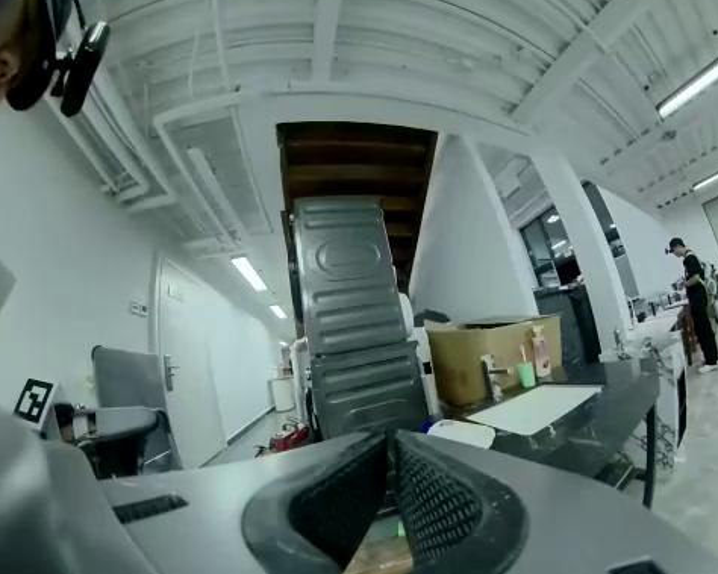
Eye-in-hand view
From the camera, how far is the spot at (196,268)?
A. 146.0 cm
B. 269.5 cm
B
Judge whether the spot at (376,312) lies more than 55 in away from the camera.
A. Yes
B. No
B
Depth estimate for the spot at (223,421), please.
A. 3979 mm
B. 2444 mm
B
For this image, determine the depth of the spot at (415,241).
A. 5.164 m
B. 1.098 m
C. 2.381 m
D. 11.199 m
C
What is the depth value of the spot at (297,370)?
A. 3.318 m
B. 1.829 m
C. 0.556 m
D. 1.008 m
B
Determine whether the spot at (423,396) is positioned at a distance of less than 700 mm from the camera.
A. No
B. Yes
A
